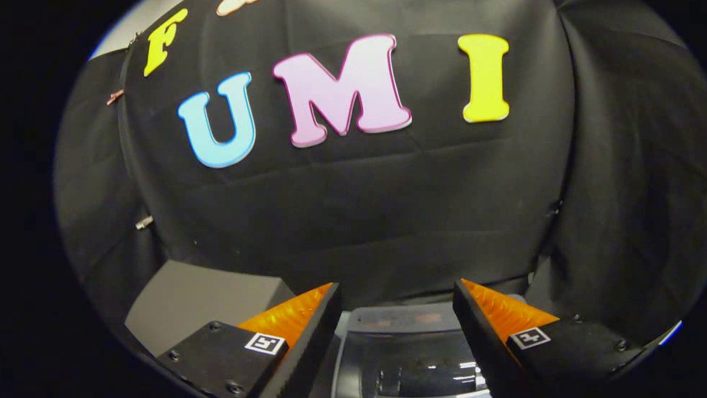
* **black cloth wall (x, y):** <391, 207>
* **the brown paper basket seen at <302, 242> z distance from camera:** Brown paper basket not visible.
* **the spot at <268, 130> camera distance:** 65.0 centimetres.
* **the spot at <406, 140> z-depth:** 61.4 centimetres.
